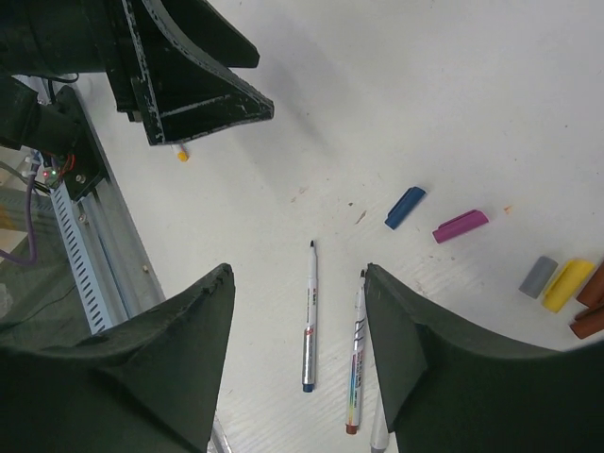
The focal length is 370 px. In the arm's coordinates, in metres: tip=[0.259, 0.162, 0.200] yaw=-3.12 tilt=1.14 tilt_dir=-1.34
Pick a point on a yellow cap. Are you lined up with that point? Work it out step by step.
Yellow cap: pixel (576, 271)
Going straight down, the gripper lands at: (392, 291)
Offset right in the image ≈ 0.130 m
Offset up in the image ≈ 0.011 m
Image right, in the arm's axes = (cos(yaw), sin(yaw)) = (cos(-3.12), sin(-3.12)) = (-1.000, -0.022)
Image up, in the arm's axes = (-sin(yaw), cos(yaw)) = (0.022, -1.000)
Move = offset right × image right + offset up × image up = 0.130 × (-1.000, -0.022) + 0.011 × (0.022, -1.000) = (-0.130, -0.014) m
New position = tip + move = (0.259, 0.162) + (-0.130, -0.014) = (0.129, 0.148) m
Distance to move = √((-0.130)² + (-0.014)²) = 0.131 m
Lined up (within 0.02 m)? 0.131 ≥ 0.02, so no
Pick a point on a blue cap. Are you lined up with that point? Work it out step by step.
Blue cap: pixel (413, 193)
Going straight down, the gripper lands at: (392, 291)
Offset right in the image ≈ 0.024 m
Offset up in the image ≈ 0.081 m
Image right, in the arm's axes = (cos(yaw), sin(yaw)) = (cos(-3.12), sin(-3.12)) = (-1.000, -0.022)
Image up, in the arm's axes = (-sin(yaw), cos(yaw)) = (0.022, -1.000)
Move = offset right × image right + offset up × image up = 0.024 × (-1.000, -0.022) + 0.081 × (0.022, -1.000) = (-0.022, -0.082) m
New position = tip + move = (0.259, 0.162) + (-0.022, -0.082) = (0.237, 0.080) m
Distance to move = √((-0.022)² + (-0.082)²) = 0.085 m
Lined up (within 0.02 m)? 0.085 ≥ 0.02, so no
